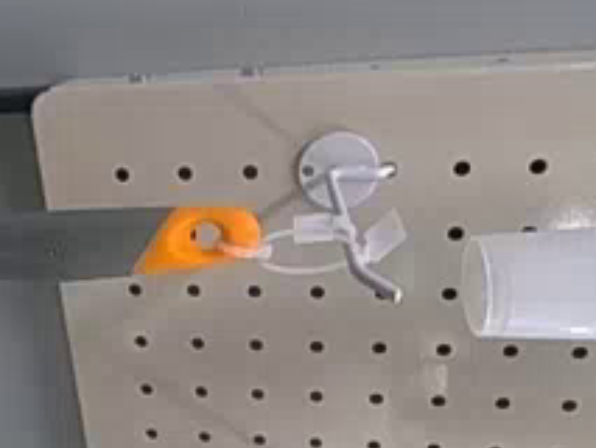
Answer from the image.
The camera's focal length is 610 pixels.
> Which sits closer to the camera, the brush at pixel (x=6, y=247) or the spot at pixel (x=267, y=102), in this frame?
The brush at pixel (x=6, y=247).
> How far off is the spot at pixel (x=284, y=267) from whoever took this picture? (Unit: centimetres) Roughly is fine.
28 centimetres.
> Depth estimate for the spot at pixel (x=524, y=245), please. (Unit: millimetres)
179 millimetres.
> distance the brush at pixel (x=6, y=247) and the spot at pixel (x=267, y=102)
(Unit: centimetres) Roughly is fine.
12 centimetres.
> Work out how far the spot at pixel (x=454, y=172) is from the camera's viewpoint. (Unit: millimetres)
268 millimetres.
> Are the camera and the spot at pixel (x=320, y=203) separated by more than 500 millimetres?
No.
